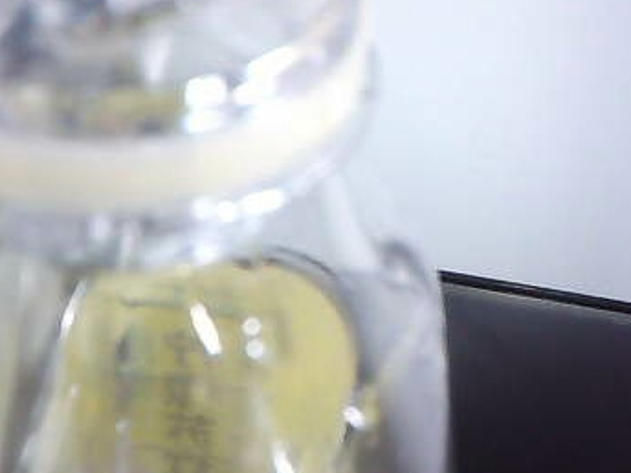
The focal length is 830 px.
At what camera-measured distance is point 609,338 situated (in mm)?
224

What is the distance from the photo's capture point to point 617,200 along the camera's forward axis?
360mm

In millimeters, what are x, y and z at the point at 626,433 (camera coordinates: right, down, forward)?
(78, 50, 219)

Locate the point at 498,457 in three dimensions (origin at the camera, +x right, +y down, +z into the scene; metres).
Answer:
(0.045, 0.055, 0.213)

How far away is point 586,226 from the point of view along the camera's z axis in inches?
14.05

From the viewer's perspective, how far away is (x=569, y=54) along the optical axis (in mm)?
367

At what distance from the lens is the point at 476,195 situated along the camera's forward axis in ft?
1.156

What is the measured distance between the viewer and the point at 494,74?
0.361 m

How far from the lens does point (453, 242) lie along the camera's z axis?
1.140 ft

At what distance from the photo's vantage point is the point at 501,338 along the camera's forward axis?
22.0 centimetres

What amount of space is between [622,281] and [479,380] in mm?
163

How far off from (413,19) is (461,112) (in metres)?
0.045

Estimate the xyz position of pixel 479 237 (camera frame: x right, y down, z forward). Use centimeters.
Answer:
(6.7, 0.0, 34.9)

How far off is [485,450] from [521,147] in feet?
0.581

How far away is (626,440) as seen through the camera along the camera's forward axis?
0.716 feet
